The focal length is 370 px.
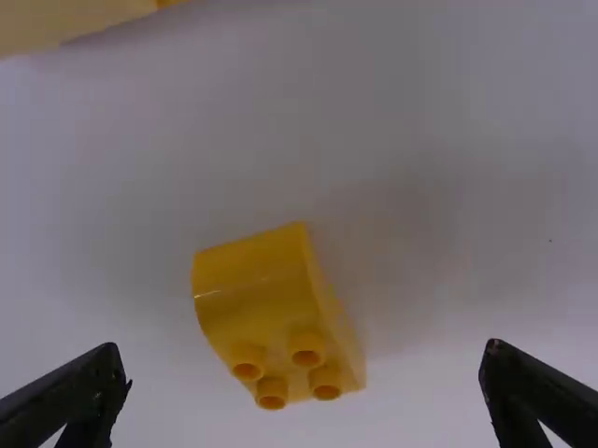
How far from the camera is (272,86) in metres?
0.073

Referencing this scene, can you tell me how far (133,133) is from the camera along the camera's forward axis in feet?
0.262

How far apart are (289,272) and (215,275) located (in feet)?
0.060

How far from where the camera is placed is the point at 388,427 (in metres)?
0.161

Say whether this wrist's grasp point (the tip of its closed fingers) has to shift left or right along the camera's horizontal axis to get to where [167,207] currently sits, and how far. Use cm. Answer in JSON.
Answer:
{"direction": "left", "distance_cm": 3.4}

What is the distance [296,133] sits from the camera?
79 mm

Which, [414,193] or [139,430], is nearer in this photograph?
[414,193]

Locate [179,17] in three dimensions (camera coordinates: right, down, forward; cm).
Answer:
(-2.2, -3.8, 6.6)

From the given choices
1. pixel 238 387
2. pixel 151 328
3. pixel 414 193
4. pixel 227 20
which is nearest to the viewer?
pixel 227 20

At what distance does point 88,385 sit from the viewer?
8.0cm

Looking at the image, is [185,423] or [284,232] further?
[185,423]

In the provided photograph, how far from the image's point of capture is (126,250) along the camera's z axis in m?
0.100

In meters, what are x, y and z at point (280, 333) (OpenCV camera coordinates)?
(-0.004, 0.024, 0.083)

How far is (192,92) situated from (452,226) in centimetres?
6.9

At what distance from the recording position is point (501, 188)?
8.7 centimetres

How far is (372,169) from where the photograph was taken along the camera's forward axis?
84 mm

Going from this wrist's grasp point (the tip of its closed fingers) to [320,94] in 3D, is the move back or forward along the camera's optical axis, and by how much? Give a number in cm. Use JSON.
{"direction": "back", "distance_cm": 2.1}

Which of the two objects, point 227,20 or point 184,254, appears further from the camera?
point 184,254

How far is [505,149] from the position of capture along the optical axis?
0.265 feet

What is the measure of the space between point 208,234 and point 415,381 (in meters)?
0.097

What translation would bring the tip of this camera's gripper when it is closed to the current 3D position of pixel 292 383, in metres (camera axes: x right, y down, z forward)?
(-0.003, 0.006, 0.000)

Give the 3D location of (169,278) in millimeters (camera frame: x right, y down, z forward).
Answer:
(-38, 15, 107)

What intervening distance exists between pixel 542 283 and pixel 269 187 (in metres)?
0.084

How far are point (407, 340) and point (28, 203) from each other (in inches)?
4.63

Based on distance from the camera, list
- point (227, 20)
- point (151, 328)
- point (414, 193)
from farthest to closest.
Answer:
point (151, 328), point (414, 193), point (227, 20)

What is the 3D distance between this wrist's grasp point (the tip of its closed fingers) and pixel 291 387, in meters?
0.008
